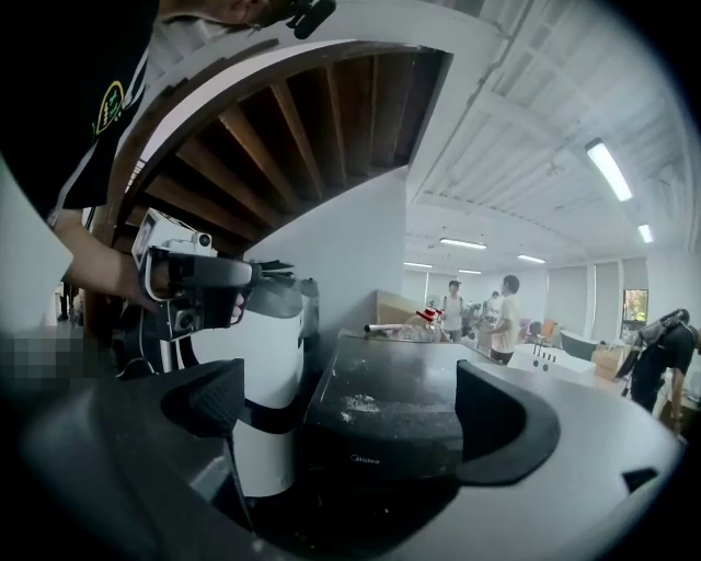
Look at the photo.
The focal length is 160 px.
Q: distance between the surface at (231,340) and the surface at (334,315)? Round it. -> approx. 1.4 m
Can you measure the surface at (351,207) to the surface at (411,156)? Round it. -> approx. 0.9 m
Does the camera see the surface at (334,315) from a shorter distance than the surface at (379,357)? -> no
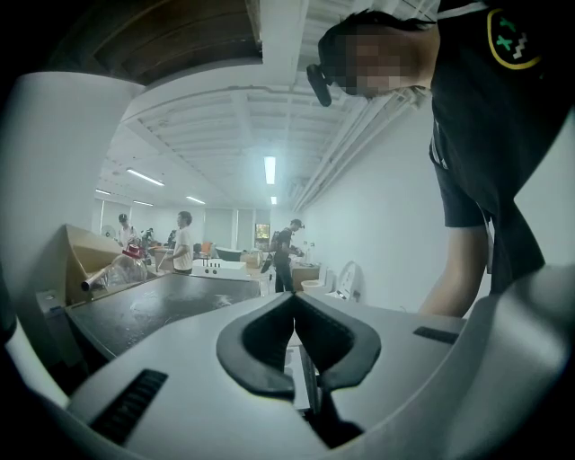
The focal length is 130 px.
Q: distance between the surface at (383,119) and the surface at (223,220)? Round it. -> approx. 4.9 m
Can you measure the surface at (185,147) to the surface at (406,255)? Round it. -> approx. 3.6 m
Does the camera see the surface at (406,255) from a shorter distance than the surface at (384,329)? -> no
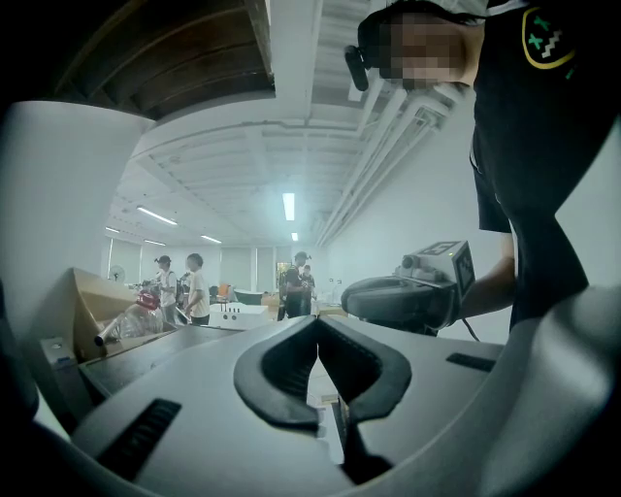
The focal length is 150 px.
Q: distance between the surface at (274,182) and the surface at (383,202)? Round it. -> approx. 1.7 m
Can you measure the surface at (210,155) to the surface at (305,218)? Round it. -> approx. 2.6 m
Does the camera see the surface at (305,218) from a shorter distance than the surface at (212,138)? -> no
